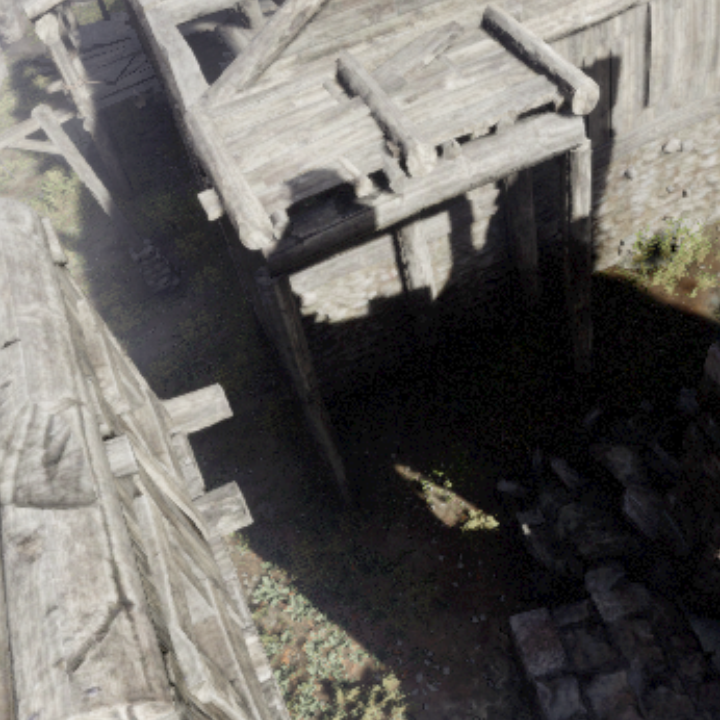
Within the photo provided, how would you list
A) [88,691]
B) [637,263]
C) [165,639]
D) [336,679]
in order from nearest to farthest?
1. [88,691]
2. [165,639]
3. [336,679]
4. [637,263]

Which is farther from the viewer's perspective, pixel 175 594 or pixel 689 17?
pixel 689 17

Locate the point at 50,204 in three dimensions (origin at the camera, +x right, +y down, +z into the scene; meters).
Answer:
(-9.03, -4.53, 20.12)

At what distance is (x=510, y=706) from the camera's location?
9.09 meters

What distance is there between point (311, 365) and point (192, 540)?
447 centimetres

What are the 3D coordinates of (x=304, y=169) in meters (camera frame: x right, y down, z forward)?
(-0.67, -2.36, 8.40)

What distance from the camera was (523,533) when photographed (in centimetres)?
1024

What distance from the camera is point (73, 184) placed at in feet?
67.2

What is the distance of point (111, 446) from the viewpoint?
4006 millimetres

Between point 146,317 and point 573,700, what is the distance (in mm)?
12492

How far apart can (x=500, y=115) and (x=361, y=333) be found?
5.02m

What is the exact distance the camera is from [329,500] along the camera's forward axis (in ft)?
39.2

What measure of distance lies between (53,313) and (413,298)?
8.16 metres

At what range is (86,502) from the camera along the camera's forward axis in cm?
322

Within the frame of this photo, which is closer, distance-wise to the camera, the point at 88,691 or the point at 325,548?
the point at 88,691

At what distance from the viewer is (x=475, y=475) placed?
452 inches

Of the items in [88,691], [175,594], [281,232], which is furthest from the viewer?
[281,232]

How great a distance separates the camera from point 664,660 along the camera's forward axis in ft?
27.0

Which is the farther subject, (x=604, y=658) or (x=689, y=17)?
(x=689, y=17)

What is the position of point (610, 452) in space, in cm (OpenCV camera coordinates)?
(391, 145, 1014)

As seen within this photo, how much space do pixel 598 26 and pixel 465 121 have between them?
3783 millimetres

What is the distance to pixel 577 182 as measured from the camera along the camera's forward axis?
30.3ft

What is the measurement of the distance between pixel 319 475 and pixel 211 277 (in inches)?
252
